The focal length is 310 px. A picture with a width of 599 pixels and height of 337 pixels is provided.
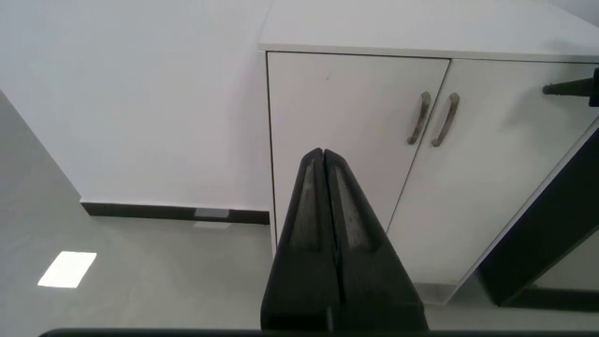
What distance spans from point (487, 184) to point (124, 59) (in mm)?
799

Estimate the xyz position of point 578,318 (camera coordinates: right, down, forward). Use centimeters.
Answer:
(83.0, 43.3, 90.1)

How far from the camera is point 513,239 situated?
842mm

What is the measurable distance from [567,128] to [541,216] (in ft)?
1.13

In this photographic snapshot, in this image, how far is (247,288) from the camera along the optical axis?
91.6 centimetres

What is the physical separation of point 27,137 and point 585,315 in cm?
208.0

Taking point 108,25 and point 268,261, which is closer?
point 108,25

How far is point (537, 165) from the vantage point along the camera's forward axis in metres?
0.56

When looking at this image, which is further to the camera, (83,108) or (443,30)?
(83,108)

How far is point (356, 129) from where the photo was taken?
0.51 metres

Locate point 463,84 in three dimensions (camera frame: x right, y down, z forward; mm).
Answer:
(247, -131, 454)

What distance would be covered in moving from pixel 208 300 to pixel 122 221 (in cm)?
42.6

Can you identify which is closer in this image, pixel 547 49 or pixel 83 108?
pixel 547 49

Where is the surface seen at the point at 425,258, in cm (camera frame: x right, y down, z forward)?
(32.8, 22.3, 79.0)

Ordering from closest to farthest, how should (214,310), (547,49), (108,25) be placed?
1. (547,49)
2. (108,25)
3. (214,310)

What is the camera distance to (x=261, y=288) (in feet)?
3.00

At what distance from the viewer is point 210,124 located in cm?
77.7

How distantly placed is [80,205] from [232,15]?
91.8cm

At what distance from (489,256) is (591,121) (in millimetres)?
570

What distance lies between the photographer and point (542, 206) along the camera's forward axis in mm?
740

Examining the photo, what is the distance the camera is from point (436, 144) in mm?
523

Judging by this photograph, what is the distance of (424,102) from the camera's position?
0.47 meters

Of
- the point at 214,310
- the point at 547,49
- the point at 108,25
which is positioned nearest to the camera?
the point at 547,49
